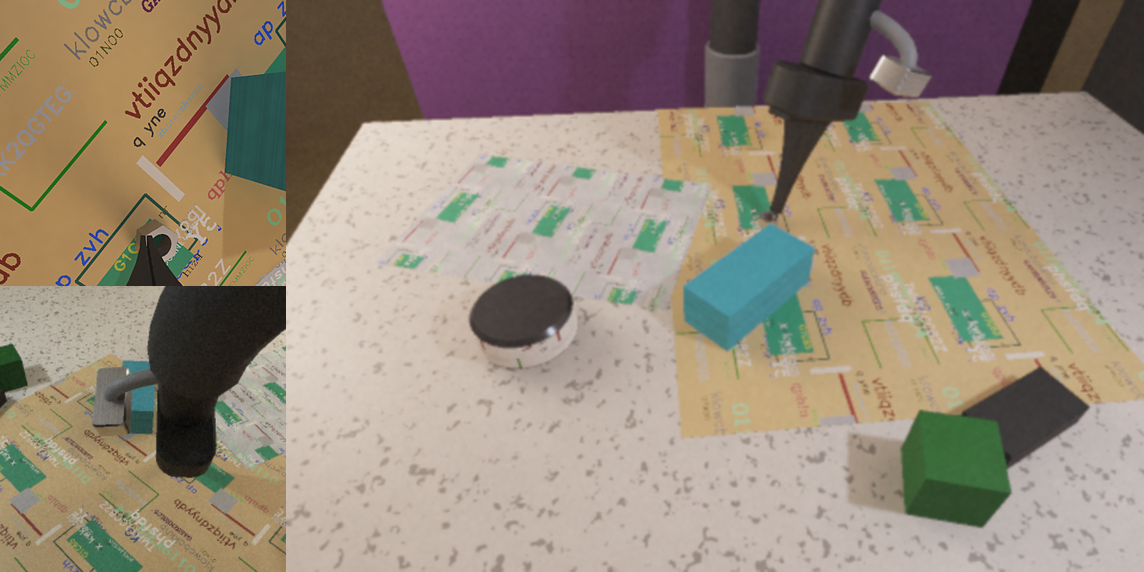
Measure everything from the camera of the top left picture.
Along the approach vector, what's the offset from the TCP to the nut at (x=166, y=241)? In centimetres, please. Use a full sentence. The axial distance from the jaws to the nut at (x=166, y=241) is 1.2 cm.
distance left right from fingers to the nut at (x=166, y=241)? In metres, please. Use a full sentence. Lining my fingers up with the nut at (x=166, y=241) takes a sideways move of 0.012 m to the right.
